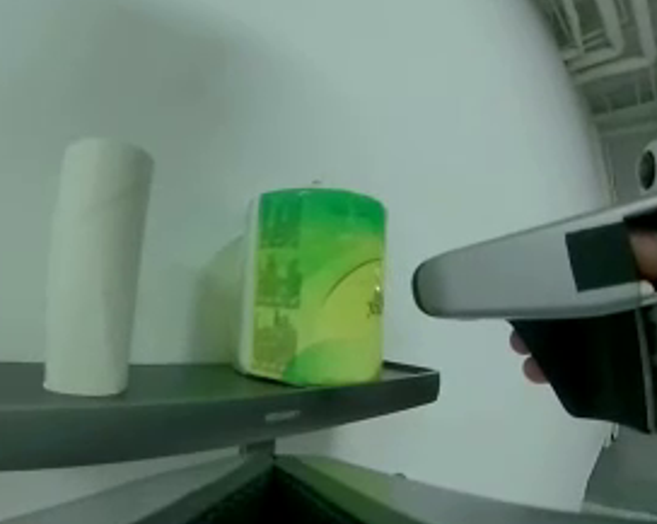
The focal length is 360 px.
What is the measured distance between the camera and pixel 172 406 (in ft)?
0.364

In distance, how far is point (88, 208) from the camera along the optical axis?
12.4cm

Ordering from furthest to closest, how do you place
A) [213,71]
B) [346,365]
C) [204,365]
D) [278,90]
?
1. [278,90]
2. [213,71]
3. [204,365]
4. [346,365]

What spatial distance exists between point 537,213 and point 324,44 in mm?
619

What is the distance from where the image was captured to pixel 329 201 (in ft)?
0.633

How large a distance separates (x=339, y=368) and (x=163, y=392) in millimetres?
91

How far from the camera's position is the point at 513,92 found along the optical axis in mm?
775

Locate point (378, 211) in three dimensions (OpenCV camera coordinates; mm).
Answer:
(28, -29, 208)

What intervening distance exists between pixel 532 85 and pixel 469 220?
0.727m

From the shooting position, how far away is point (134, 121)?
206 millimetres

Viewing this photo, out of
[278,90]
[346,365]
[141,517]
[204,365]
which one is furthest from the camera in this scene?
[278,90]

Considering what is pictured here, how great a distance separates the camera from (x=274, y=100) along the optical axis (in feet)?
0.947

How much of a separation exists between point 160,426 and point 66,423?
3.1 centimetres

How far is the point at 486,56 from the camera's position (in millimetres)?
696

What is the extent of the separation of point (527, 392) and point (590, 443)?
0.891 metres

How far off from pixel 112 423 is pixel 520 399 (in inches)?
26.36

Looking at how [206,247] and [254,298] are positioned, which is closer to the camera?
[254,298]

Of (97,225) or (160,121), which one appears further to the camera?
(160,121)

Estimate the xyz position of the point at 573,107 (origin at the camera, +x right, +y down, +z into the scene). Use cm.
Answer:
(113.7, -71.1, 150.3)

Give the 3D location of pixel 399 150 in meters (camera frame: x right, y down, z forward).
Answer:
(0.081, -0.125, 0.406)

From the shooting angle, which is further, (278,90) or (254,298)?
(278,90)

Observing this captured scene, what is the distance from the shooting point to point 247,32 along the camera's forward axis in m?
0.279

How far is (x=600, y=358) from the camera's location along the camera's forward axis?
150 mm
